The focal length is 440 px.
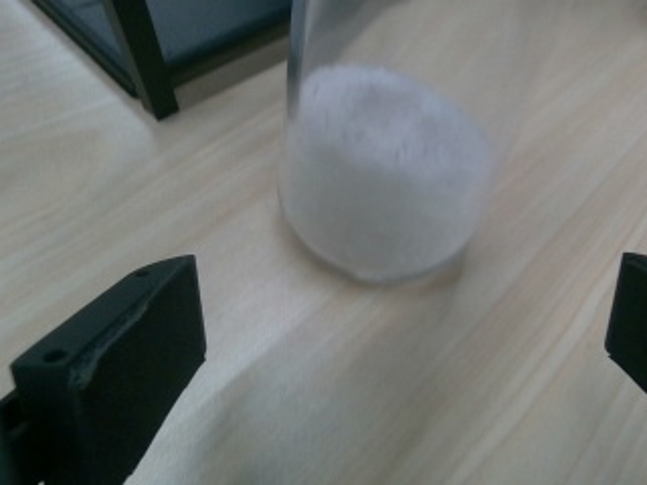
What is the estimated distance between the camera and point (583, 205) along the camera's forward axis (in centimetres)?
17.2

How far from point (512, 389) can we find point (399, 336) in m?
0.038

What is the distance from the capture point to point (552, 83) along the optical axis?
0.215 meters

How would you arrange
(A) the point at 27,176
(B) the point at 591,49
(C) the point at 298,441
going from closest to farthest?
(C) the point at 298,441
(A) the point at 27,176
(B) the point at 591,49

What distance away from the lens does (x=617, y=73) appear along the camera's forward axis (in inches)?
8.80

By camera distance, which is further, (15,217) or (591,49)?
(591,49)

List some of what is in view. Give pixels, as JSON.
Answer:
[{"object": "white jar", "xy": [383, 172]}]

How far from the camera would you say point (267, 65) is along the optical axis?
20.7cm

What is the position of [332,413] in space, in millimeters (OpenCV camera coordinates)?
(3, 48, 124)

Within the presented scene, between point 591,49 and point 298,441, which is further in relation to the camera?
point 591,49

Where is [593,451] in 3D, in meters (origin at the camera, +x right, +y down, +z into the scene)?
(0.079, 0.061, 0.120)

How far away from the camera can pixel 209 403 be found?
0.411 ft

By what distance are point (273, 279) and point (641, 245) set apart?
143 millimetres

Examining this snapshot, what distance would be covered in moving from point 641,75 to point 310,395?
0.801 ft

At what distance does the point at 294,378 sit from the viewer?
129 millimetres

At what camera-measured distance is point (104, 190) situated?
16.4cm

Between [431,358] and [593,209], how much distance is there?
0.327 feet

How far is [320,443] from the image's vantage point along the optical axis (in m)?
0.120
